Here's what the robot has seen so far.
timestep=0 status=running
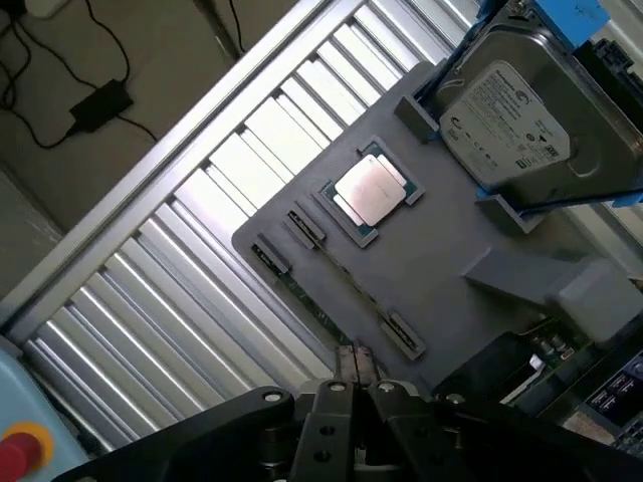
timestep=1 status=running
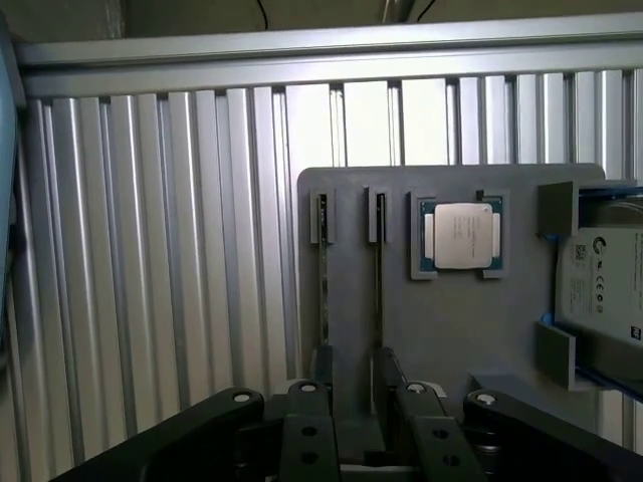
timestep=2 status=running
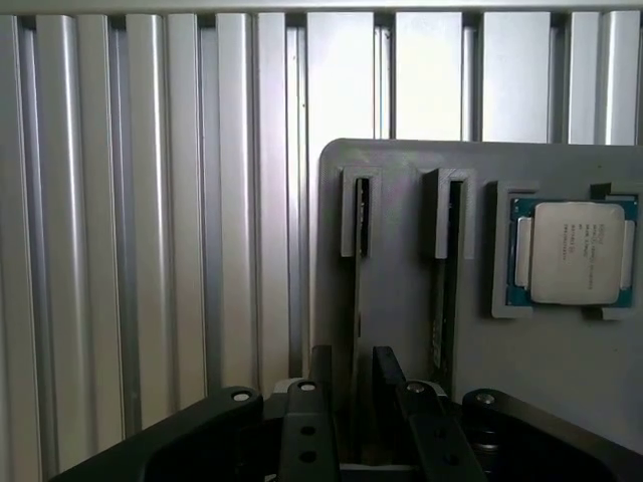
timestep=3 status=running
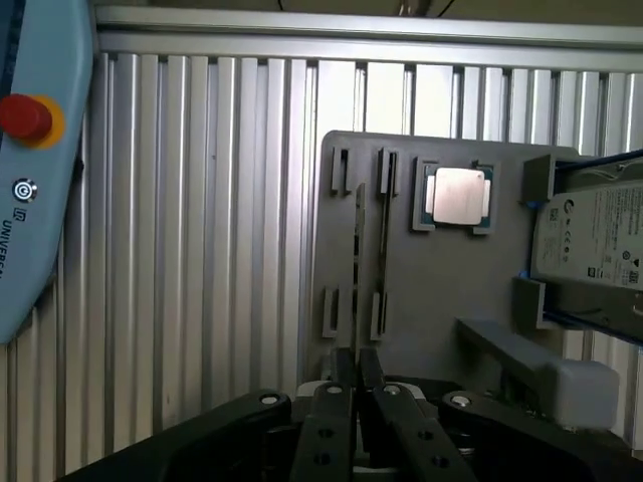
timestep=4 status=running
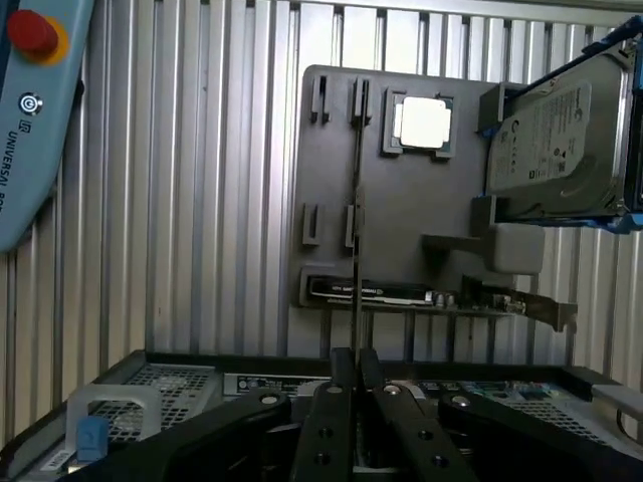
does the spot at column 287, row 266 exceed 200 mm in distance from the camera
yes

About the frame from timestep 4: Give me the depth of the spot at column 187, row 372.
336 mm

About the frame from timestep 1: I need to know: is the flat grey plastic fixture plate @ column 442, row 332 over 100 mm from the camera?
yes

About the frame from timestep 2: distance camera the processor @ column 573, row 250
160 mm

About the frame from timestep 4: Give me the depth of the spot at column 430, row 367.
356 mm

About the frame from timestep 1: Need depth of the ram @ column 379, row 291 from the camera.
260 mm

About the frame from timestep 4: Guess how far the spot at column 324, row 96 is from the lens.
342 mm

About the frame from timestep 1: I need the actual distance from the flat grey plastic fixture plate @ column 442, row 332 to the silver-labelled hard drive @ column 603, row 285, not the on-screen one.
98 mm

